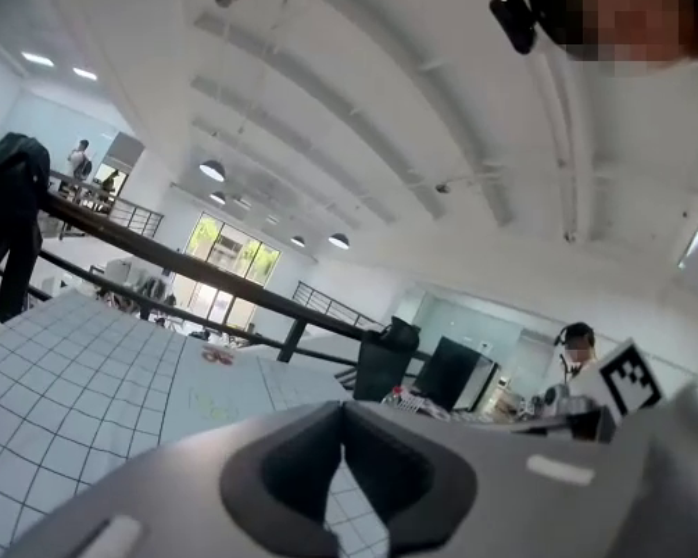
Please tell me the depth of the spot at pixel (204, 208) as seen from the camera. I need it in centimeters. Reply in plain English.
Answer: The depth of the spot at pixel (204, 208) is 531.4 centimeters.
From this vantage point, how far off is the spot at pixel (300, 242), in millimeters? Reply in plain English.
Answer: The distance from the camera to the spot at pixel (300, 242) is 6583 millimeters.
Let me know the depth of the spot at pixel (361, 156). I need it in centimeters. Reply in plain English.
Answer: The camera sees the spot at pixel (361, 156) at a depth of 359.0 centimeters.
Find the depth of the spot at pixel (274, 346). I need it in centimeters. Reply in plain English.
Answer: The spot at pixel (274, 346) sits 97.3 centimeters from the camera.
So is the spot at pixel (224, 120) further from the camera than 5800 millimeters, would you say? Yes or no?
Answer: no
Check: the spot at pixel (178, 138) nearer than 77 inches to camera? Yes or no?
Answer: no
